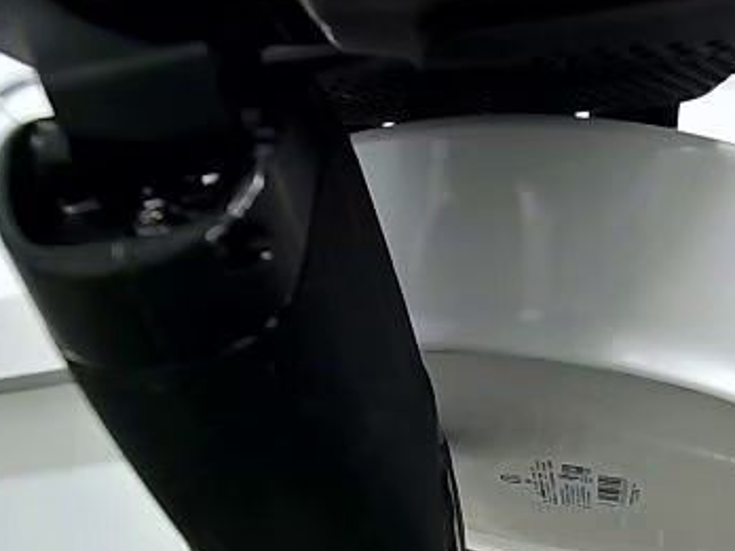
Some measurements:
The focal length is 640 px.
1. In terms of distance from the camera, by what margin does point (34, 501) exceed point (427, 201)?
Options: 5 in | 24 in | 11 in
11 in
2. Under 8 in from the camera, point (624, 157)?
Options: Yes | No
Yes
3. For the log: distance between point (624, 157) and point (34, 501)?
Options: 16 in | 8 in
16 in
